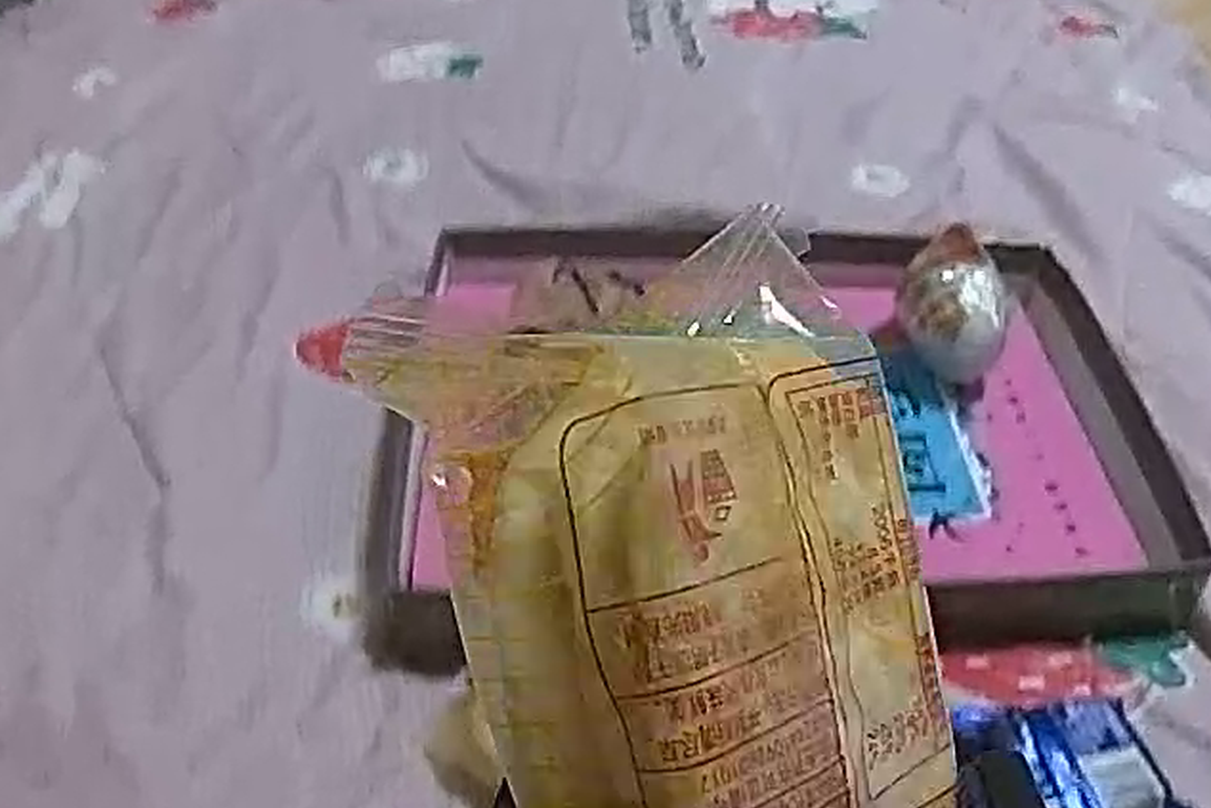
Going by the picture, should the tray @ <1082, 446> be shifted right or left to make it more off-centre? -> Right.
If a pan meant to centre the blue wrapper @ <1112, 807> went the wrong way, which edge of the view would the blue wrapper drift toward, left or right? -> Right.
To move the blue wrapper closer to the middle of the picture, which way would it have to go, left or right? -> Left.
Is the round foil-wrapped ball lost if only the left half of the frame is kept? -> Yes.
